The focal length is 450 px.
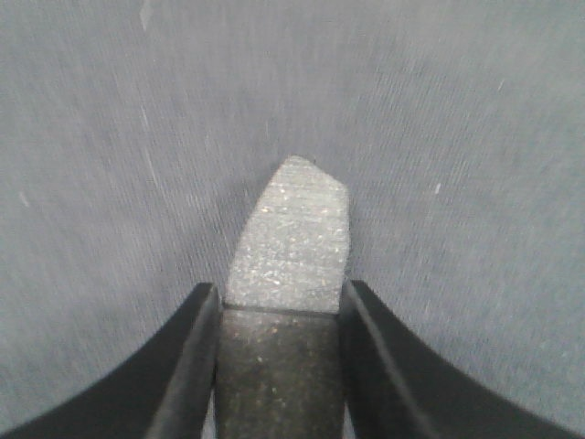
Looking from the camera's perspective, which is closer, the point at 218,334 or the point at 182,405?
the point at 182,405

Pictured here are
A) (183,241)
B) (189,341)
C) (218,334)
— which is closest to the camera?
(189,341)

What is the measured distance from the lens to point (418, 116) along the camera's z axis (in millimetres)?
170

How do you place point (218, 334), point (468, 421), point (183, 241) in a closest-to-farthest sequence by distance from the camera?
point (468, 421), point (218, 334), point (183, 241)

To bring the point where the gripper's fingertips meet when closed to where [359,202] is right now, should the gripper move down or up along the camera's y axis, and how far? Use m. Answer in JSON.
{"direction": "up", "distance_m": 0.029}

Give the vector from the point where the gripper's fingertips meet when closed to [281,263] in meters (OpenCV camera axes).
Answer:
(0.000, -0.012, 0.005)

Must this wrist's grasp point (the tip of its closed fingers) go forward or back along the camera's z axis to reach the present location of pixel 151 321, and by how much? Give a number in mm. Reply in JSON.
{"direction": "forward", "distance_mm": 39}

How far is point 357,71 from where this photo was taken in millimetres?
170

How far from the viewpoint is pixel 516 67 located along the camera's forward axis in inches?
6.83

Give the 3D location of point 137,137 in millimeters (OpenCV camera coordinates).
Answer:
(-52, -22, 164)

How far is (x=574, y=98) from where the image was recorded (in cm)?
17.4

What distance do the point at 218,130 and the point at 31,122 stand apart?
0.07m

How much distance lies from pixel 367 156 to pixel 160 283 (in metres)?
0.09

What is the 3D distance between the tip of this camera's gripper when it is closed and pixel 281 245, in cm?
1.9

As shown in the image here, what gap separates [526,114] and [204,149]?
0.12m

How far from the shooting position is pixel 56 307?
15.8 cm

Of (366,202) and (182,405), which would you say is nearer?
(182,405)

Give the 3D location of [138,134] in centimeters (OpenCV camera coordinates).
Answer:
(-5.2, -2.3, 16.4)

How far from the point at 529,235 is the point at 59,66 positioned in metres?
0.18

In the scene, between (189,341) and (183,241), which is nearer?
(189,341)

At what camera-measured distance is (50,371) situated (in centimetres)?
15.7

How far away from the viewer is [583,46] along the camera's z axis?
175 millimetres

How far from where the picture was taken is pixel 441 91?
17.1 cm

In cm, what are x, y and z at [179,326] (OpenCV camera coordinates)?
(-2.1, 2.5, 9.1)

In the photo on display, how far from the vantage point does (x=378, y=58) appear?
0.560 feet
